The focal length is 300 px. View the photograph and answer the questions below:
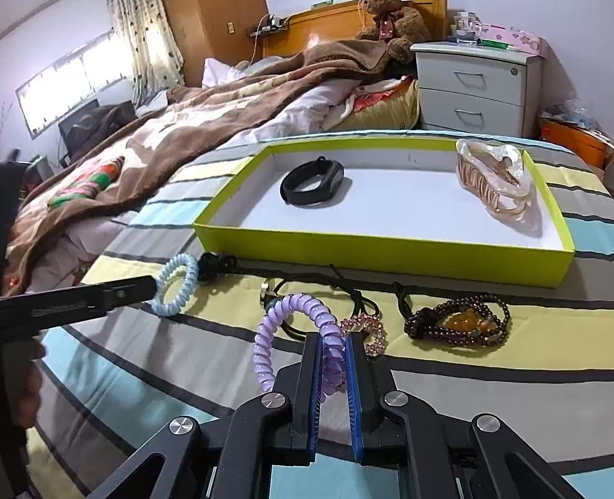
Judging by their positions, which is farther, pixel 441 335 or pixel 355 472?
pixel 441 335

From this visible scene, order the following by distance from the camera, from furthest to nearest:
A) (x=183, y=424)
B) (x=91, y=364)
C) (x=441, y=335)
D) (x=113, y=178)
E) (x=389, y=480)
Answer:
(x=113, y=178) → (x=91, y=364) → (x=441, y=335) → (x=389, y=480) → (x=183, y=424)

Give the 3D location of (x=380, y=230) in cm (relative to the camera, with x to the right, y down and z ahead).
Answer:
(5.6, -1.5, 22.2)

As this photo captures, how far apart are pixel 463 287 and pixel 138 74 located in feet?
9.474

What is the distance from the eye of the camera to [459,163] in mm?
234

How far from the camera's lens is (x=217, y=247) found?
9.31 inches

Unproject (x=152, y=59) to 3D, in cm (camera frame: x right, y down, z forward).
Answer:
(-141.4, -171.5, 200.6)

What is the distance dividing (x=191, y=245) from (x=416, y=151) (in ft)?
0.780

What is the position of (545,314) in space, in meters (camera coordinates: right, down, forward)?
(0.144, 0.038, 0.135)

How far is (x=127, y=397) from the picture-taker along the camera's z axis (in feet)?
0.522

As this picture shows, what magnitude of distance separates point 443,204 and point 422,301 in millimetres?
104

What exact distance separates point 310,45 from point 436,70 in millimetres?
1168

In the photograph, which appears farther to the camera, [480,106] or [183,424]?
[480,106]

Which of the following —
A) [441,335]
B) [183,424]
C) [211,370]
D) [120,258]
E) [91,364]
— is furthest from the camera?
[120,258]

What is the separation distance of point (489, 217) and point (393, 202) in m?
0.083

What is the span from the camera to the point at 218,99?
1.263 meters

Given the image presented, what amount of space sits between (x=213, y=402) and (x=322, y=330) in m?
0.082

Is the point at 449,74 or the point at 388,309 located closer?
the point at 388,309

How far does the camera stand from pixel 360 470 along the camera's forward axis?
0.107 meters

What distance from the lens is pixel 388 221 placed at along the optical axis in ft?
0.750

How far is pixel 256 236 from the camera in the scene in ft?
0.684

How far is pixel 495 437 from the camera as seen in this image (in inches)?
2.02

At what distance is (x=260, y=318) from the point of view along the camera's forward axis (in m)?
0.188
